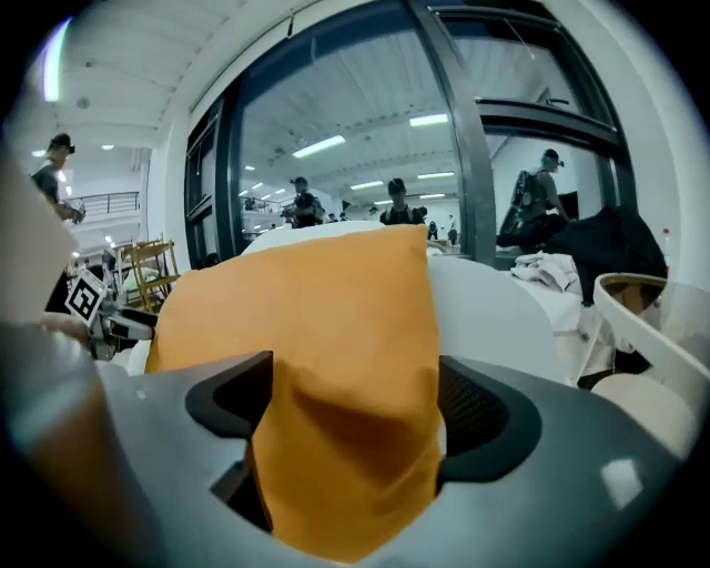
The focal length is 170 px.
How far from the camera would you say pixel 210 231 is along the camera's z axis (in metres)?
1.66

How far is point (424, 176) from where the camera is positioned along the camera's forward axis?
15.006ft

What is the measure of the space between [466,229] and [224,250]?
160.7cm

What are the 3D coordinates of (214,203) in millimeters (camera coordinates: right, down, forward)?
(-1109, -602, 1041)

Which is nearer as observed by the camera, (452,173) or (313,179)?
(452,173)

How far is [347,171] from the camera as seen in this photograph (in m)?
4.61

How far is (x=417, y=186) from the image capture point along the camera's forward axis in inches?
187.17

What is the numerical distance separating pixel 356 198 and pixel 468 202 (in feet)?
17.82

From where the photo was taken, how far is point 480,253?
1.602 ft

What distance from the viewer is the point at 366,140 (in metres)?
3.12

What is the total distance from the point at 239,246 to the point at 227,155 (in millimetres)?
812

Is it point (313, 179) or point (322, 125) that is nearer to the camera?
point (322, 125)

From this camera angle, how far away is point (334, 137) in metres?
2.49

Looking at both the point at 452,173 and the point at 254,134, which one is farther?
the point at 452,173

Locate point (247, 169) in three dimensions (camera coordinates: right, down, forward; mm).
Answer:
(-2797, -2898, 3518)

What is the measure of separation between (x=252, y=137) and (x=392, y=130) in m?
2.79

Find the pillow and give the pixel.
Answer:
(323, 334)

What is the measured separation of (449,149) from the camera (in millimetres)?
3339
